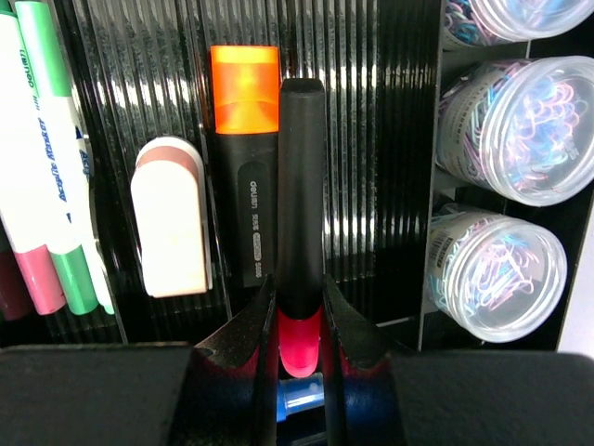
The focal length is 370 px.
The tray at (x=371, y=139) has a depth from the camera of 7.0 in.
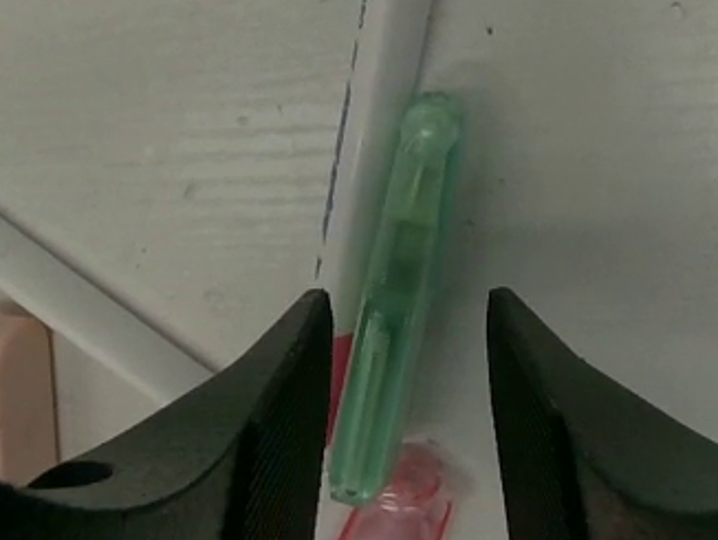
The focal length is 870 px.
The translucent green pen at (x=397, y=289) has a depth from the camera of 6.4 in.
